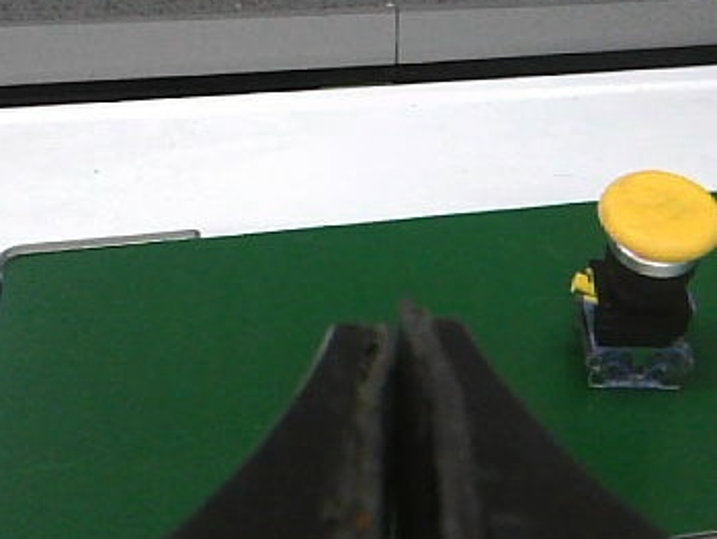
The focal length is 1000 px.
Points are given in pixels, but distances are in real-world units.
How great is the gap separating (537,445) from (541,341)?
0.951ft

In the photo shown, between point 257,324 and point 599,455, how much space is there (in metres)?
0.131

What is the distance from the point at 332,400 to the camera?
96mm

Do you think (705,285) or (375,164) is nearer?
(705,285)

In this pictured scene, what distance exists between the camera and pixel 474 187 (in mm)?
533

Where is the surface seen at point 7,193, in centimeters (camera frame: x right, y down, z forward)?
(-18.3, -4.0, 53.1)

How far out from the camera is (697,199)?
0.315 meters

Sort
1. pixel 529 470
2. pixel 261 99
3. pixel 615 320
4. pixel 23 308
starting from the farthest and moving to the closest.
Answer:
1. pixel 261 99
2. pixel 23 308
3. pixel 615 320
4. pixel 529 470

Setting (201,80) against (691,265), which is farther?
(201,80)

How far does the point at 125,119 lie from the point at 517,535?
533 millimetres

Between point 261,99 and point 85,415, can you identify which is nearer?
point 85,415

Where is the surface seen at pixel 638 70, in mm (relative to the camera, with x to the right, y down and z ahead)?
(172, -122, 604)

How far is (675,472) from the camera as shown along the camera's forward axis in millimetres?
334

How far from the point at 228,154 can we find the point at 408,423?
1.503 feet

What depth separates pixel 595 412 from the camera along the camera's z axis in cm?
34.9

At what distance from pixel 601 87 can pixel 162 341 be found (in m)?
0.335

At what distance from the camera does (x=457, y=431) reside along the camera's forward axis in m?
0.089

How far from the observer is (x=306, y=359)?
1.211 feet

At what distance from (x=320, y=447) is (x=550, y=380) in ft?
0.929

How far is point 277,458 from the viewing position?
0.085m

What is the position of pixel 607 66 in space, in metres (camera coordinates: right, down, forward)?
(0.155, -0.126, 0.613)

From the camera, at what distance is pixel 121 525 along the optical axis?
12.80 inches

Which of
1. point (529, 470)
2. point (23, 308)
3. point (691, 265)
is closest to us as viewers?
point (529, 470)
